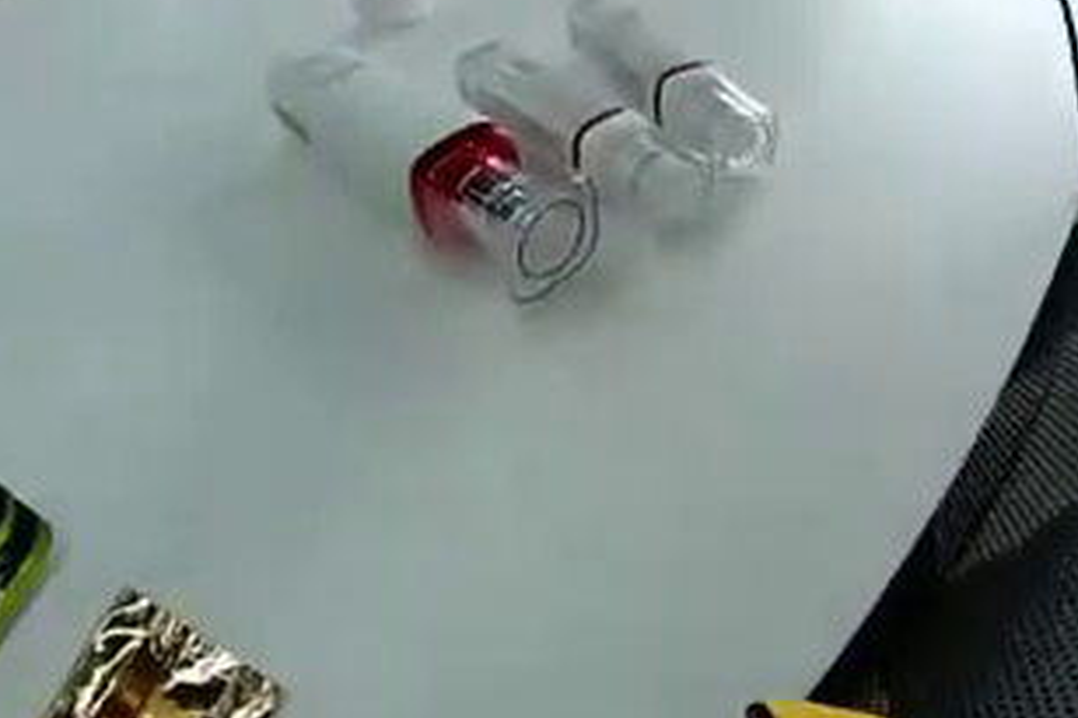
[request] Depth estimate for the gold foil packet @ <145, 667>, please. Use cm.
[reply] Approximately 17.6 centimeters.
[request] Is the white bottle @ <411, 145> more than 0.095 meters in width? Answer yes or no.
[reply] no
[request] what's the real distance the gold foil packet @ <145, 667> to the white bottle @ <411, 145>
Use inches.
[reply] ~7.1 inches
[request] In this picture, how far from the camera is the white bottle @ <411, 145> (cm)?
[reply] 23.6 centimeters.
